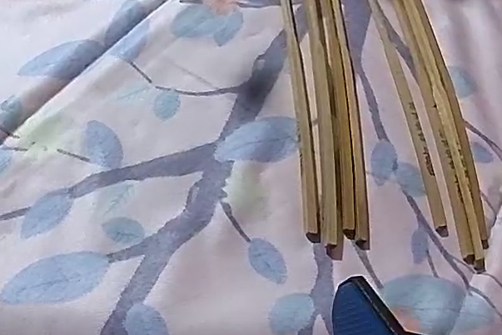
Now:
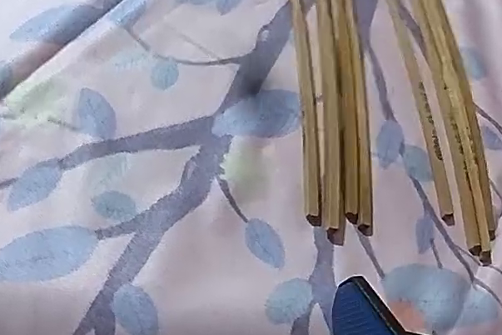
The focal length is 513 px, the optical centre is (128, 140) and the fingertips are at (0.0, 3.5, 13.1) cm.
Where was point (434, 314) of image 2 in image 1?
[431, 322]
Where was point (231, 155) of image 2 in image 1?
[233, 179]
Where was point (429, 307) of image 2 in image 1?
[426, 315]
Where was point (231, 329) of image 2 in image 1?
out of view
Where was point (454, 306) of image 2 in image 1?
[450, 313]
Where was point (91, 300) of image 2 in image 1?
[105, 320]
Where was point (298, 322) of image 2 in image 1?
[301, 334]
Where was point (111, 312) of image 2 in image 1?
[123, 331]
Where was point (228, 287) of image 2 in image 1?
[233, 302]
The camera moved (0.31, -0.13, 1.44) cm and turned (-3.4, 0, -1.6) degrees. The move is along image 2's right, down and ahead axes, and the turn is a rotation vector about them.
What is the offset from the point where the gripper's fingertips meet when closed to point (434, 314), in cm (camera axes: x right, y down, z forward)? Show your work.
Same point in image 1: (431, 322)
Lens distortion: too large to triangulate
Estimated depth ≈ 20.7 cm
Right of the camera ≈ 14.9 cm
Down from the camera ≈ 8.4 cm
From the fingertips = (right, down, depth) − fingertips = (14.9, 8.4, 20.7) − (0.0, 3.5, 13.1) = (14.9, 4.9, 7.6) cm
Between the fingers? no
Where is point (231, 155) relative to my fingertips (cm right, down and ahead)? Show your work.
Same point in image 1: (233, 179)
Lens distortion: small
Without the rotation = (233, 179) rotated by (3.4, 0, 1.6) degrees = (232, 151)
Parallax in y = 151 − 155 = -4 px, too small to triangulate
Estimated depth ≈ 25.6 cm
Right of the camera = (x − centre x) × depth ÷ focal length = (231 − 128) × 25.6 ÷ 513 = 5.1 cm
Down from the camera = (y − centre y) × depth ÷ focal length = (155 − 140) × 25.6 ÷ 513 = 0.7 cm
From the fingertips = (right, down, depth) − fingertips = (5.1, 0.7, 25.6) − (0.0, 3.5, 13.1) = (5.1, -2.8, 12.5) cm
Between the fingers? no
